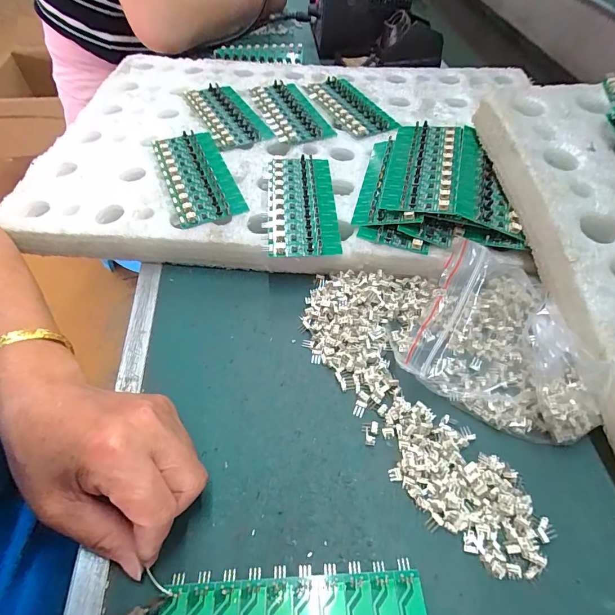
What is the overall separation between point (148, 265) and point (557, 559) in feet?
1.222

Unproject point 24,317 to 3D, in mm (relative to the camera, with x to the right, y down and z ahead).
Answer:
(-198, 7, 267)

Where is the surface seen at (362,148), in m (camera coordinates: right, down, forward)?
(0.060, -0.175, 0.420)

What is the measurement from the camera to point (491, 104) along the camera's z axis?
1.157 ft

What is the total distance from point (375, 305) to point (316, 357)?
6.6 centimetres

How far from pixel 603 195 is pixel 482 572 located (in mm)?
276

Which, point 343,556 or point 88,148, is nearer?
point 343,556

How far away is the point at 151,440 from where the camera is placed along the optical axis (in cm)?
20.6

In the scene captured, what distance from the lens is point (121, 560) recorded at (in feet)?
0.674

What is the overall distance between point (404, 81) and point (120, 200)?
402mm

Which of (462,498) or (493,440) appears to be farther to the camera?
(493,440)

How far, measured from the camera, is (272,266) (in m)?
0.343

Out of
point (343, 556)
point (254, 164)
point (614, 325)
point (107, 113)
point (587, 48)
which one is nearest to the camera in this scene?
point (343, 556)

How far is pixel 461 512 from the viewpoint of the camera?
230 millimetres

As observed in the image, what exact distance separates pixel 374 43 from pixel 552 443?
2.045ft

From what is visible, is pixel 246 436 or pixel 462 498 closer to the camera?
pixel 462 498

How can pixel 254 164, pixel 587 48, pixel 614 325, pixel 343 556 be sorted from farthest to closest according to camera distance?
pixel 587 48 → pixel 254 164 → pixel 614 325 → pixel 343 556

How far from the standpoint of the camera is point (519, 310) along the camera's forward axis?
12.13 inches

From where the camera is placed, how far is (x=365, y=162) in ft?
1.319

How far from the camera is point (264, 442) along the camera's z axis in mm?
261

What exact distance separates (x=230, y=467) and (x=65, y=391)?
112 mm

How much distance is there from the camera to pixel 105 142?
1.378ft

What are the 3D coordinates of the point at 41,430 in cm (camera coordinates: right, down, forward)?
(-14.1, 6.5, 20.2)
